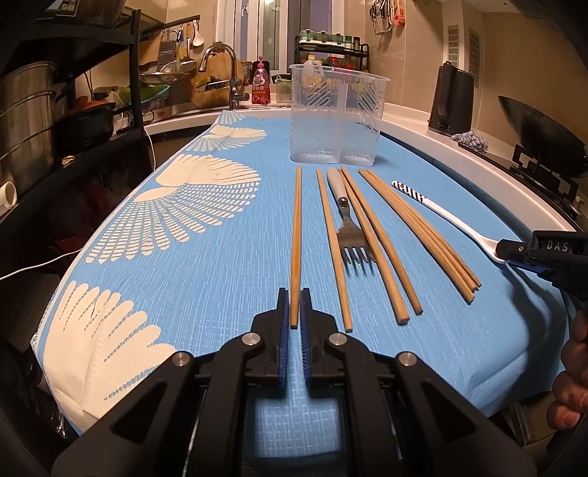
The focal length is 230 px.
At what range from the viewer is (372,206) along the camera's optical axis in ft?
0.726

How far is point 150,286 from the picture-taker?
126 mm

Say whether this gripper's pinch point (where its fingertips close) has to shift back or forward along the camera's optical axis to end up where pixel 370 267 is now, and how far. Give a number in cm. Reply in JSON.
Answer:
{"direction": "forward", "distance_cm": 2.0}

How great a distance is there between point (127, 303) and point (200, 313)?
2.12 inches

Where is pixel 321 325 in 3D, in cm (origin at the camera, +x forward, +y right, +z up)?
(8.7, 1.1, -3.5)

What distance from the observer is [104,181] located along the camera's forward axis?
60.1 centimetres

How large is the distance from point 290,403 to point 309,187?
0.733 ft

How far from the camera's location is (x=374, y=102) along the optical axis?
0.289m

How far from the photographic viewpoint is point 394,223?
197 mm

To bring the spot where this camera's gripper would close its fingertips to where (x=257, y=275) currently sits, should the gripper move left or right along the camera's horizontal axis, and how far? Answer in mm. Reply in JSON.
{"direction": "left", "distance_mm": 24}

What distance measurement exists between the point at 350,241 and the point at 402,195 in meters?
0.133

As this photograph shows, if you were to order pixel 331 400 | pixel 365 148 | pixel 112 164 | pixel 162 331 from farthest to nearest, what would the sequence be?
pixel 112 164
pixel 365 148
pixel 162 331
pixel 331 400

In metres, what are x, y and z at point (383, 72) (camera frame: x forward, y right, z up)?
(0.829, 0.439, 0.826)

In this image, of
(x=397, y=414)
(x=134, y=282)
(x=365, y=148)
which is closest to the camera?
(x=397, y=414)

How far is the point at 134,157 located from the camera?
64.5cm

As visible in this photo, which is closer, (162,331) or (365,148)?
(162,331)

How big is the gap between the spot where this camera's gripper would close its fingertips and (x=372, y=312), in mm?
47

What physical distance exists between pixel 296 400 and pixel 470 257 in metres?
0.187

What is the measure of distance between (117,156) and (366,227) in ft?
2.708

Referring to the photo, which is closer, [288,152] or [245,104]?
[288,152]

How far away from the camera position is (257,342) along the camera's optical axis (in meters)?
0.074

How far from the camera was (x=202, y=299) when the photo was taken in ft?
0.408

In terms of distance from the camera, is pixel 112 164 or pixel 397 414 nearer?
pixel 397 414

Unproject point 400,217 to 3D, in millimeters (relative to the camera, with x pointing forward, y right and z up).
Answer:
(206, 105, 22)

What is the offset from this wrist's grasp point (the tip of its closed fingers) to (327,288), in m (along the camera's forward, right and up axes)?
(0.005, 0.021, 0.005)

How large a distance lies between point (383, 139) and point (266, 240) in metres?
0.509

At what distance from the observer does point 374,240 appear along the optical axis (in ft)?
0.549
